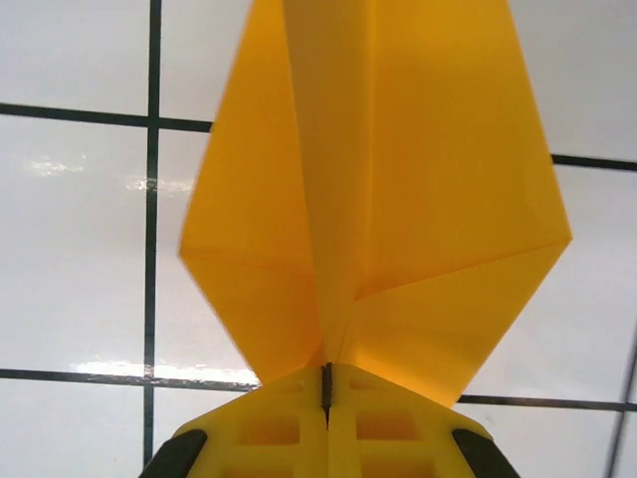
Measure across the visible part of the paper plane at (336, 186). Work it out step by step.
Actual size ≈ 13.7 cm
Edges: (201, 170), (564, 213)
Size in the image = √((564 - 201)² + (213 - 170)²) = 366 px
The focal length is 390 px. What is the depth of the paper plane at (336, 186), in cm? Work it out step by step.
Distance = focal length · actual size / size in the image = 390 · 13.7 / 366 = 14.6 cm
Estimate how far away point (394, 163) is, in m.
0.14
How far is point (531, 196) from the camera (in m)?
0.15
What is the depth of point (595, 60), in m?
0.14
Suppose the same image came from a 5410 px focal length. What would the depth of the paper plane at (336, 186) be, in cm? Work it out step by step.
Distance = focal length · actual size / size in the image = 5410 · 13.7 / 366 = 202.5 cm
